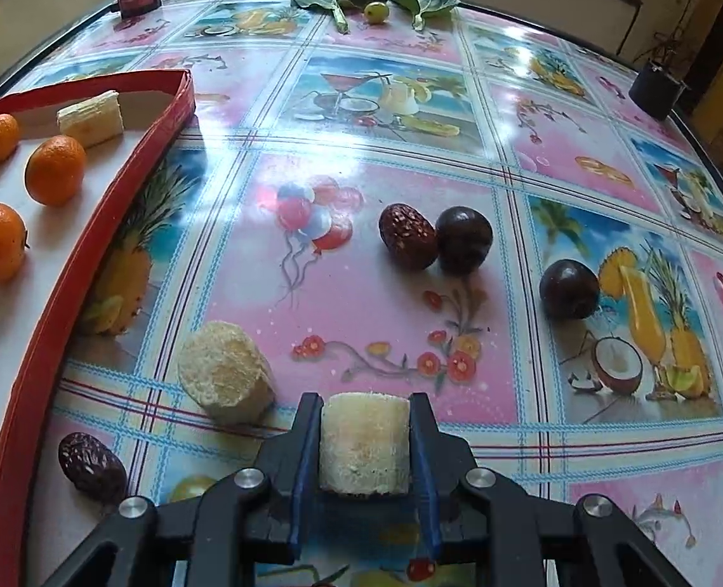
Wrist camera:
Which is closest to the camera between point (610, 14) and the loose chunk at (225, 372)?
The loose chunk at (225, 372).

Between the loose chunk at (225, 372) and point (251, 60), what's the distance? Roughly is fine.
Approx. 255 millimetres.

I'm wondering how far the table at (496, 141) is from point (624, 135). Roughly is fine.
Approx. 170 millimetres.

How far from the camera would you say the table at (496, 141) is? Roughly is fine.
Approx. 225 millimetres.

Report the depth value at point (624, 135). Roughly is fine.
Approx. 277 millimetres.

